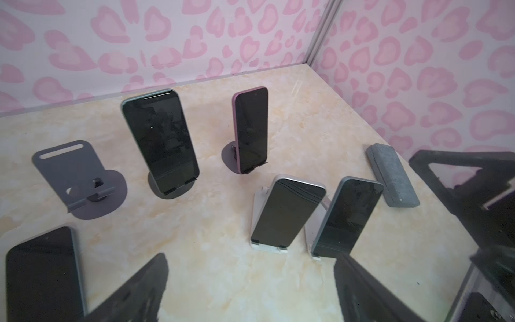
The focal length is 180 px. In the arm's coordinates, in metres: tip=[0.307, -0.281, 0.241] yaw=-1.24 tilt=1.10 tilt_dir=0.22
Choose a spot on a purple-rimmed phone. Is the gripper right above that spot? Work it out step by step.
Purple-rimmed phone: at (251, 128)
Spot straight below the gripper: (216, 288)
Offset right in the image ≈ 0.030 m
Offset up in the image ≈ 0.216 m
Image right, in the arm's axes = (cos(yaw), sin(yaw)) = (cos(-1.24), sin(-1.24)) = (0.325, -0.946)
Image up, in the arm's axes = (-sin(yaw), cos(yaw)) = (0.946, 0.325)
Move = offset right * image right + offset up * image up = 0.030 * (0.325, -0.946) + 0.216 * (0.946, 0.325) = (0.214, 0.042) m
Target = tip + move = (0.307, -0.281) + (0.214, 0.042) = (0.521, -0.239) m
Length of the move = sqrt(0.214^2 + 0.042^2) = 0.218 m
Lined up (within 0.02 m)? 0.218 >= 0.02, so no
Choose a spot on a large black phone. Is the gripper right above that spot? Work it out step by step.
Large black phone: at (161, 142)
Spot straight below the gripper: (216, 288)
Offset right in the image ≈ -0.102 m
Offset up in the image ≈ 0.158 m
Image right, in the arm's axes = (cos(yaw), sin(yaw)) = (cos(-1.24), sin(-1.24)) = (0.325, -0.946)
Image up, in the arm's axes = (-sin(yaw), cos(yaw)) = (0.946, 0.325)
Move = offset right * image right + offset up * image up = -0.102 * (0.325, -0.946) + 0.158 * (0.946, 0.325) = (0.116, 0.148) m
Target = tip + move = (0.307, -0.281) + (0.116, 0.148) = (0.423, -0.133) m
Length of the move = sqrt(0.116^2 + 0.148^2) = 0.188 m
Lined up (within 0.02 m)? 0.188 >= 0.02, so no
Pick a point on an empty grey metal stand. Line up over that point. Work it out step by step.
Empty grey metal stand: at (70, 167)
Spot straight below the gripper: (216, 288)
Offset right in the image ≈ -0.213 m
Offset up in the image ≈ 0.122 m
Image right, in the arm's axes = (cos(yaw), sin(yaw)) = (cos(-1.24), sin(-1.24)) = (0.325, -0.946)
Image up, in the arm's axes = (-sin(yaw), cos(yaw)) = (0.946, 0.325)
Move = offset right * image right + offset up * image up = -0.213 * (0.325, -0.946) + 0.122 * (0.946, 0.325) = (0.046, 0.241) m
Target = tip + move = (0.307, -0.281) + (0.046, 0.241) = (0.353, -0.040) m
Length of the move = sqrt(0.046^2 + 0.241^2) = 0.245 m
Lined up before the move (within 0.02 m)? 0.245 >= 0.02, so no
